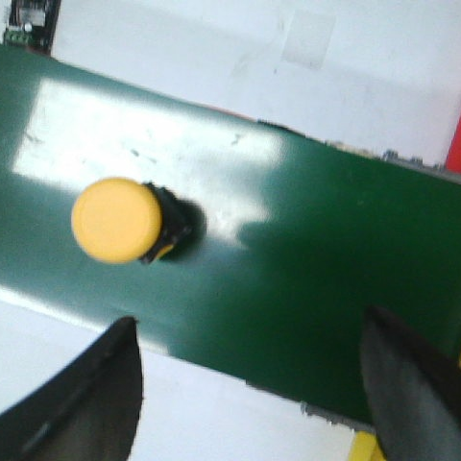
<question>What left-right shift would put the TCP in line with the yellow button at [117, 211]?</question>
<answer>left by 6.1 cm</answer>
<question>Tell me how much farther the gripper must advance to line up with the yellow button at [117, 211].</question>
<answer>10.6 cm</answer>
